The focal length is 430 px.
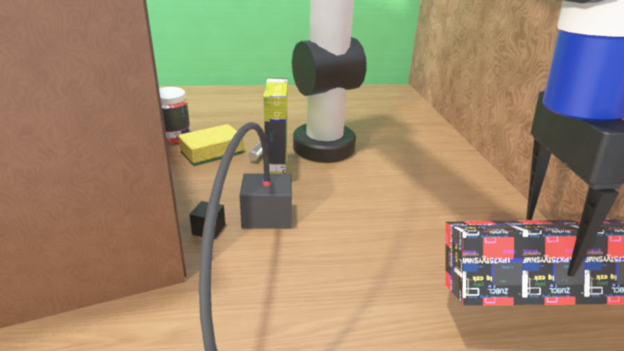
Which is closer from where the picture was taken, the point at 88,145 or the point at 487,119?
the point at 88,145

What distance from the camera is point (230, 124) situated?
38.11 inches

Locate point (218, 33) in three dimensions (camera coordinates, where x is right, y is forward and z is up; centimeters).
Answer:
(-24.9, 114.6, 37.7)

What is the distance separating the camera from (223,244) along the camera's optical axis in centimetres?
60.5

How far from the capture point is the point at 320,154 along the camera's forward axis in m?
0.814

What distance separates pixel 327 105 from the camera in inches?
31.20

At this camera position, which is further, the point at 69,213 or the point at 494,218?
the point at 494,218

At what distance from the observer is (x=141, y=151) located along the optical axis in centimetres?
43.8

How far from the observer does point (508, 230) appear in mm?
442

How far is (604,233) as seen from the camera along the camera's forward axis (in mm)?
434

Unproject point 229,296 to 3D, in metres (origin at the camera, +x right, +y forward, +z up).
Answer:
(-0.100, 0.522, -0.146)

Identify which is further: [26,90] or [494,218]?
[494,218]

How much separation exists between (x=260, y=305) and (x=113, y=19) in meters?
0.340

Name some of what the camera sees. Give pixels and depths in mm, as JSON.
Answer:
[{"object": "sponge", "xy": [207, 144], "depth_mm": 794}, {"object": "box", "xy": [276, 123], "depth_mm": 694}, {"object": "jar", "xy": [175, 113], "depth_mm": 835}]

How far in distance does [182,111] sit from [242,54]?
1.308ft

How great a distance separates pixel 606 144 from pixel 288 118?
2.417 feet

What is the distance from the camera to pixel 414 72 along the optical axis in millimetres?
1224

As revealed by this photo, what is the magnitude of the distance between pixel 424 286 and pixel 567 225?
0.180 meters
